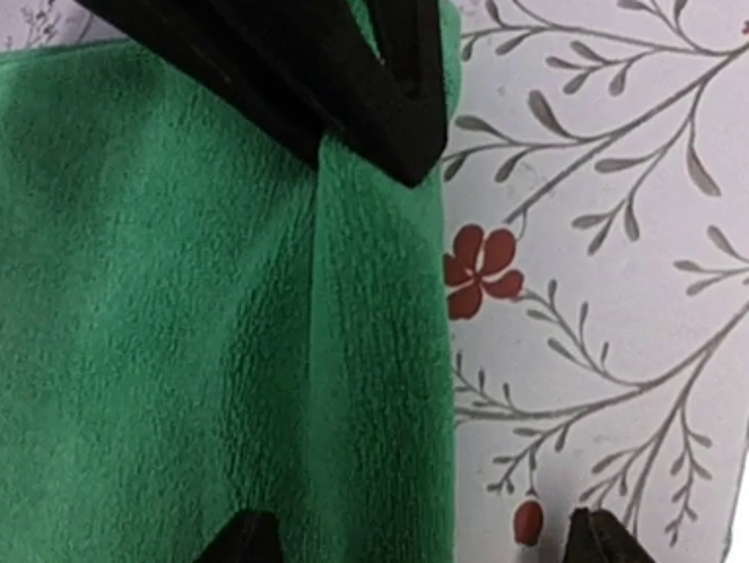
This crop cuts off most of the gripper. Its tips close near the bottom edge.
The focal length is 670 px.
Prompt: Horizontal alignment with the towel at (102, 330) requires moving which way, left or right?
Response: left

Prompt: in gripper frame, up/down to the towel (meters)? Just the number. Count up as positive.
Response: 0.001

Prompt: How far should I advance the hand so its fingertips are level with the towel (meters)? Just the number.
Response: 0.051

